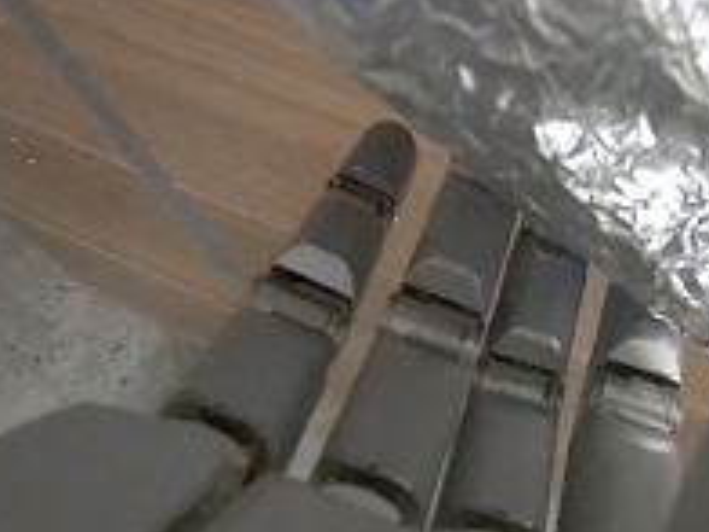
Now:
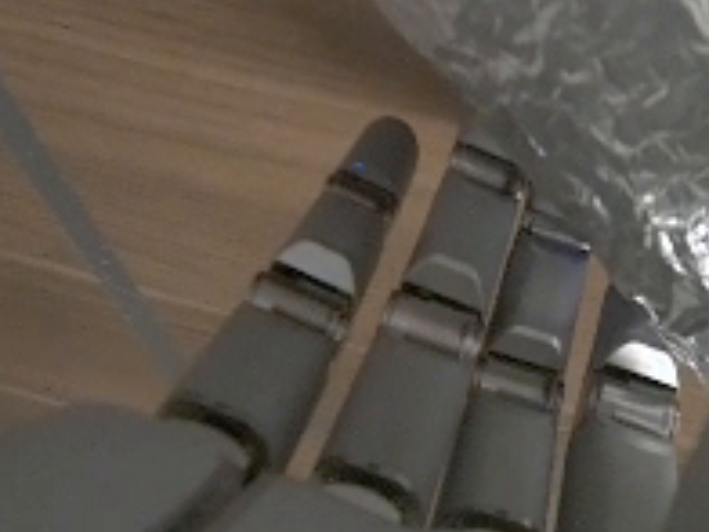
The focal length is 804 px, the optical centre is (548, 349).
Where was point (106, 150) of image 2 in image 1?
[126, 63]
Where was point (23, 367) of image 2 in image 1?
[78, 223]
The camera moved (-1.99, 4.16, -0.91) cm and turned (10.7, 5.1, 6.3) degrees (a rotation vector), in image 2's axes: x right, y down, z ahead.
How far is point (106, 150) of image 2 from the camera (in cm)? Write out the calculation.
In image 1: (126, 63)
Lens distortion: small, but non-square pixels can throw off triangulation
Depth ≈ 27.2 cm
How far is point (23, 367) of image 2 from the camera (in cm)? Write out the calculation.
In image 1: (78, 223)
Lens distortion: small, but non-square pixels can throw off triangulation
Depth ≈ 45.9 cm
